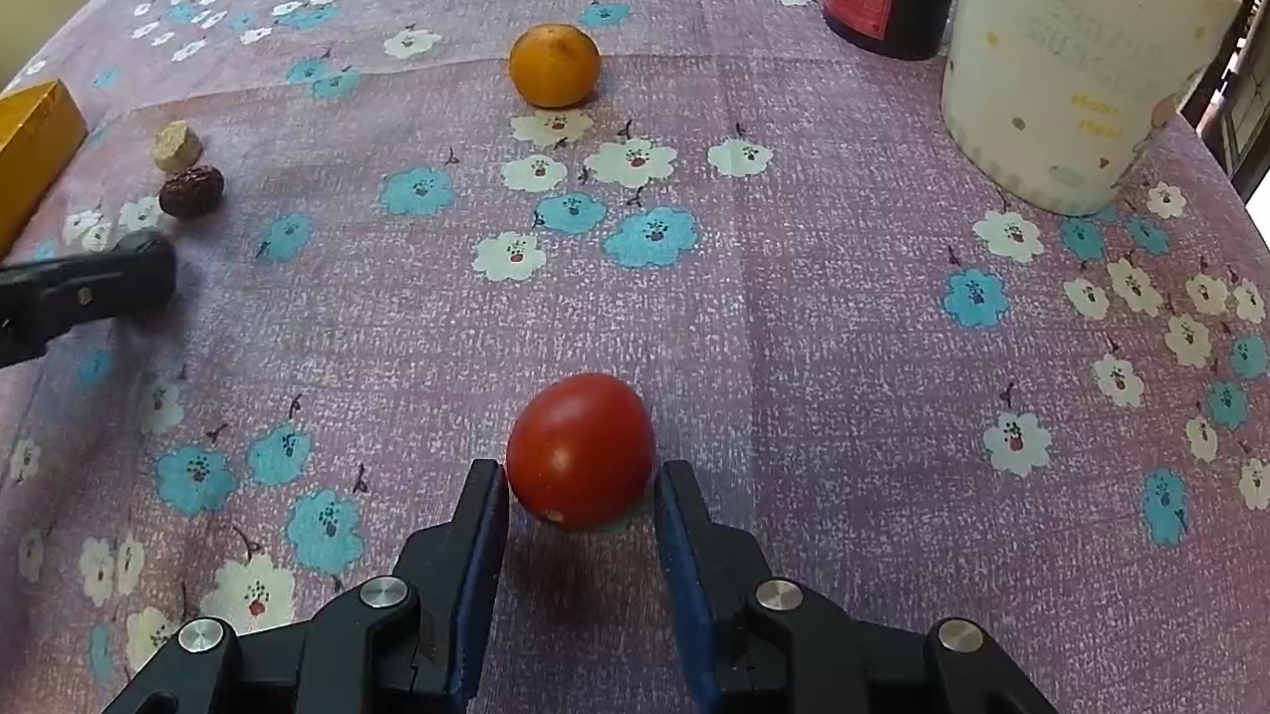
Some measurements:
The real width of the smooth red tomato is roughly three centimetres.
